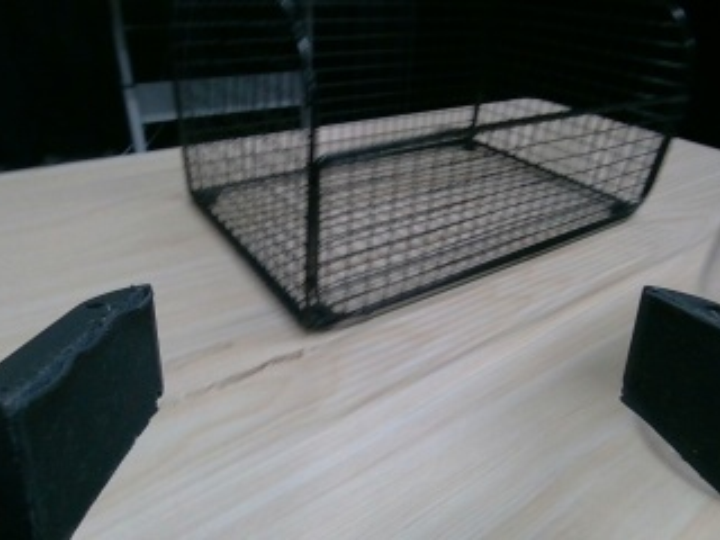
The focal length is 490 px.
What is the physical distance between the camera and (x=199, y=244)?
348 millimetres

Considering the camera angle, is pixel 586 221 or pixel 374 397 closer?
pixel 374 397

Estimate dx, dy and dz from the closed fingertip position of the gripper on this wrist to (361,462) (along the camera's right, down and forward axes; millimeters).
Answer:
(-7, 74, 92)

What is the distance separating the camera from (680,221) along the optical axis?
42.0cm

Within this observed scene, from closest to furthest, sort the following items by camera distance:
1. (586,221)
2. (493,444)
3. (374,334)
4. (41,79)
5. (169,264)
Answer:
(493,444) → (374,334) → (169,264) → (586,221) → (41,79)

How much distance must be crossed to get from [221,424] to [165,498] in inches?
1.54

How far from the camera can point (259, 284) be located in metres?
0.309

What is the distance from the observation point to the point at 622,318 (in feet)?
0.985

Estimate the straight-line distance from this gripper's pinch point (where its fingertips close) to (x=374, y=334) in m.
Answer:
0.165

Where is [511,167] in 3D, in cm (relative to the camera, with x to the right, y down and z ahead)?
(15.5, -10.5, 50.4)

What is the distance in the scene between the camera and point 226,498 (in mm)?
189

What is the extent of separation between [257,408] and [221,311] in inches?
3.03

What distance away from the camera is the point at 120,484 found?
19.1 cm

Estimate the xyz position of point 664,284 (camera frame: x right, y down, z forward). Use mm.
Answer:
(207, 10, 335)

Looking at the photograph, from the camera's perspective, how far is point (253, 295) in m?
0.299

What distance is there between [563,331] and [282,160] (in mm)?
317

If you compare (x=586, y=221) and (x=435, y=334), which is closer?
(x=435, y=334)

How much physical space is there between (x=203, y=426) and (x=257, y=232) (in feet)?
0.569

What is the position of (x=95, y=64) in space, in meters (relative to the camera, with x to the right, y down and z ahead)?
(-0.897, -0.697, 1.623)

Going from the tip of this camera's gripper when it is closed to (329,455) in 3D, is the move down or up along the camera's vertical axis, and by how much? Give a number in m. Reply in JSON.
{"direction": "down", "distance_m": 0.072}

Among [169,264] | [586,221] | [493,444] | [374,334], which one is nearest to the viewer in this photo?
[493,444]

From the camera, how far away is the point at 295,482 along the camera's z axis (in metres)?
0.196

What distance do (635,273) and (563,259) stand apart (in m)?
0.048

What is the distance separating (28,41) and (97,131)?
1.082 ft

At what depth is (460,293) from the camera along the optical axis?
1.032ft

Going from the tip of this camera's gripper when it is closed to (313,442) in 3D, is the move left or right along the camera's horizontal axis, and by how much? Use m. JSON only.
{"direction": "left", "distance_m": 0.027}

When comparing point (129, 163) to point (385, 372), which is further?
point (129, 163)
